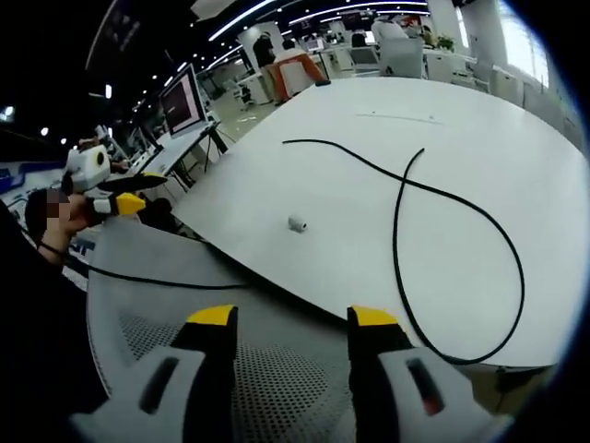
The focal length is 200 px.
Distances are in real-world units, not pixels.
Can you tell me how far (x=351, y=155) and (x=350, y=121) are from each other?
0.198 m

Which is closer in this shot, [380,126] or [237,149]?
[380,126]

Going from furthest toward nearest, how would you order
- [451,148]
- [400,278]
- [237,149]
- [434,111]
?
[237,149], [434,111], [451,148], [400,278]

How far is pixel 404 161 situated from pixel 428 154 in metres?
0.072

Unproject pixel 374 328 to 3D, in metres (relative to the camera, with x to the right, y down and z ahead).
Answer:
(0.038, 0.050, 0.079)

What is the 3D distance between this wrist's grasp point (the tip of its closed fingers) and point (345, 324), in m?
0.141

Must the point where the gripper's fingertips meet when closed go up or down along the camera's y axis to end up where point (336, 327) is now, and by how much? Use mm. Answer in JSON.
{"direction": "down", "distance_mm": 77}

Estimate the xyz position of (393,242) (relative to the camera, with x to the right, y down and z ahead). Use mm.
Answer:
(147, 27, 267)

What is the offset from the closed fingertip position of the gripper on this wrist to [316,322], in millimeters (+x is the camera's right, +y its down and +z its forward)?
(26, 76, 122)

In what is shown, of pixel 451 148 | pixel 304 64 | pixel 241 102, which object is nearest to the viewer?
pixel 451 148

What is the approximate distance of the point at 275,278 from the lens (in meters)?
0.304

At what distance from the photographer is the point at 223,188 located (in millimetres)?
534

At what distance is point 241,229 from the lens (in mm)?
401

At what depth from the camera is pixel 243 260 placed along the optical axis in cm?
34.8

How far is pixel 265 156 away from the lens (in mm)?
562

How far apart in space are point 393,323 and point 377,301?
0.550 feet

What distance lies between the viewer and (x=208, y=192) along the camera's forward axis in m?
0.557

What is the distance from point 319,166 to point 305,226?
171mm

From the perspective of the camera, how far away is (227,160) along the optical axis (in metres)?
0.653

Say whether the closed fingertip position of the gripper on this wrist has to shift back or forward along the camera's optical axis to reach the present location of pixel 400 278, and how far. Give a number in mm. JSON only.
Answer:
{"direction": "forward", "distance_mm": 107}

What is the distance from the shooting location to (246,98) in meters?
4.087

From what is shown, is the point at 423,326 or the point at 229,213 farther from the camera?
the point at 229,213

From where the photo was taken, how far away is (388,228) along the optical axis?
0.287 metres

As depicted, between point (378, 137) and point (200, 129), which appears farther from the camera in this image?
point (200, 129)

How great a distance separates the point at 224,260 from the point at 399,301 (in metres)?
0.330

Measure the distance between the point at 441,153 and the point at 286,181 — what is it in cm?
38.1

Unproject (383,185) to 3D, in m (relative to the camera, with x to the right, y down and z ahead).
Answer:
(0.170, -0.075, 0.343)
